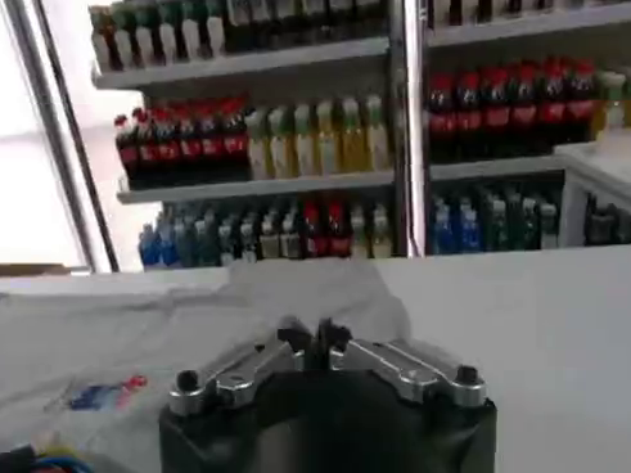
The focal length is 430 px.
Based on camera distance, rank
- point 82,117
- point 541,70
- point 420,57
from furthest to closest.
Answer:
point 82,117 > point 541,70 > point 420,57

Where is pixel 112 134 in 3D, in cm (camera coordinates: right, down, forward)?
(-94.5, -47.4, 195.5)

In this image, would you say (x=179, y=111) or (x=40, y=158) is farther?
(x=40, y=158)

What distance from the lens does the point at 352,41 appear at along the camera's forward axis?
115.6 centimetres

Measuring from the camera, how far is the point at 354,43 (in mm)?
1157

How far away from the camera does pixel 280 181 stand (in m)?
1.274

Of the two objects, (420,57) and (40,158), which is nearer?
(420,57)

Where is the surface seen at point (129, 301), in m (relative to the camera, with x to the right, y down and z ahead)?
(-0.229, 0.080, 0.515)

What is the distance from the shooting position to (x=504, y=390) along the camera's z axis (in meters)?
0.319

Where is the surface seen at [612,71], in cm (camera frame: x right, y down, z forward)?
(79.2, -44.0, 115.8)

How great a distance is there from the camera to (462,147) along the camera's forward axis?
123.9 cm

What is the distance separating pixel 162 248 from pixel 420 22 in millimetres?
1009

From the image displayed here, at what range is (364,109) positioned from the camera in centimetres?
125.2

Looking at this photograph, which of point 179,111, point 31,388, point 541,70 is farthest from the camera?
point 179,111

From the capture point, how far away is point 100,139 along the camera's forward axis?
77.62 inches

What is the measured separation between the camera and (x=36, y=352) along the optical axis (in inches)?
16.87

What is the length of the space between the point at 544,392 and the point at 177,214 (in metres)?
1.473

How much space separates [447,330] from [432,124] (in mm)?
912

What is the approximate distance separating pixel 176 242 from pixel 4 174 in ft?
4.622

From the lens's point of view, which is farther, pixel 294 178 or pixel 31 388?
pixel 294 178

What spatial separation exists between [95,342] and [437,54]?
1.340 meters

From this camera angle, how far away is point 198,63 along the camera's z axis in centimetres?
121.8

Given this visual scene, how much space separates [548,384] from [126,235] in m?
2.140
